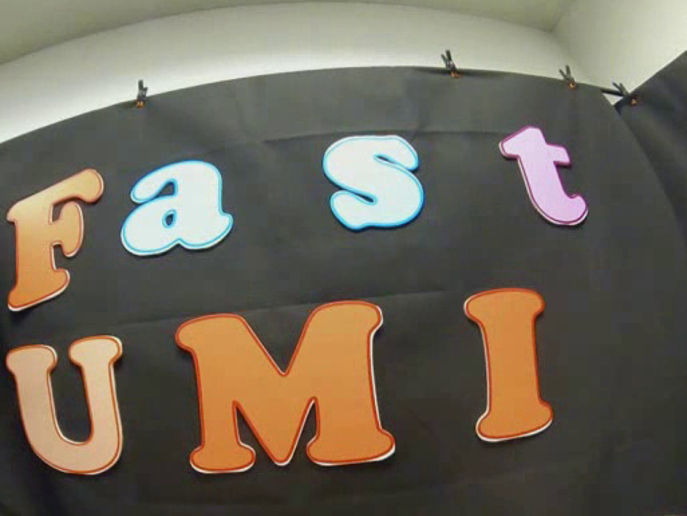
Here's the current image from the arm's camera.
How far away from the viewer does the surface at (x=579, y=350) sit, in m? Its depth is about 0.669 meters.
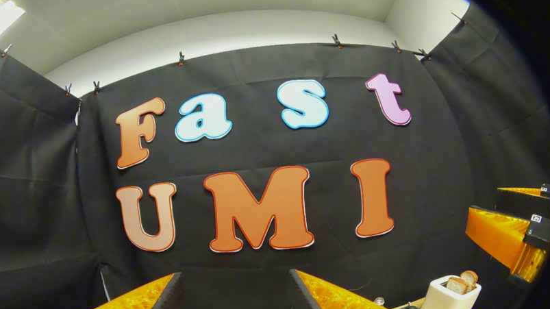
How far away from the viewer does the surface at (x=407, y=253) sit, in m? Its depth is about 0.584 meters.
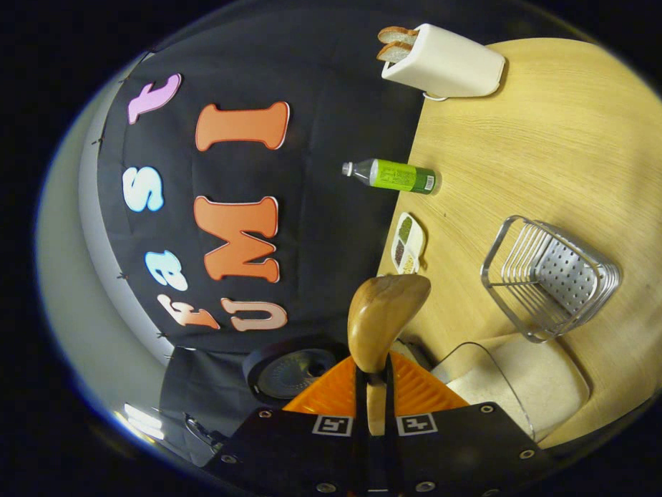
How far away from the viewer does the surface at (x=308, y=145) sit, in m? Its depth is about 0.592 meters.
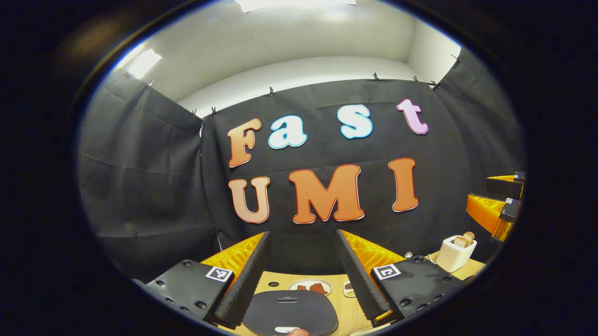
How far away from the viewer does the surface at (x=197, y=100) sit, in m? Its depth is about 1.395 meters.
